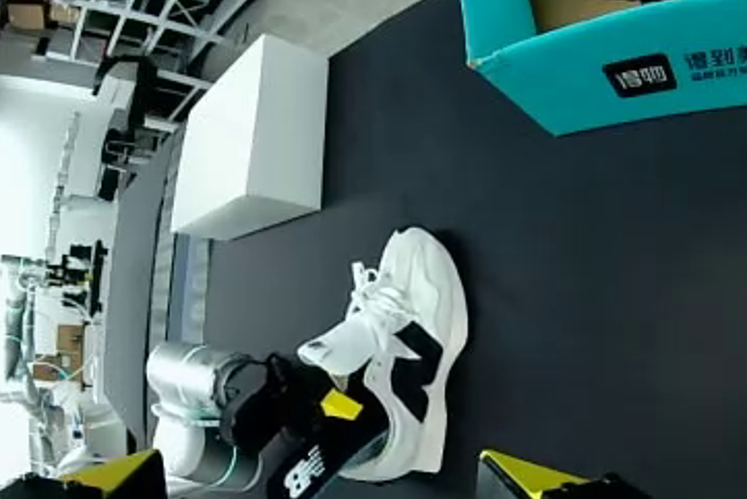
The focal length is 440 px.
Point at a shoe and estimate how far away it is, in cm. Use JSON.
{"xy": [404, 328], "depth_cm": 44.6}
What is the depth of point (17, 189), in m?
3.756
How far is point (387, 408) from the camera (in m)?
0.431
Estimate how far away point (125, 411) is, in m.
1.874
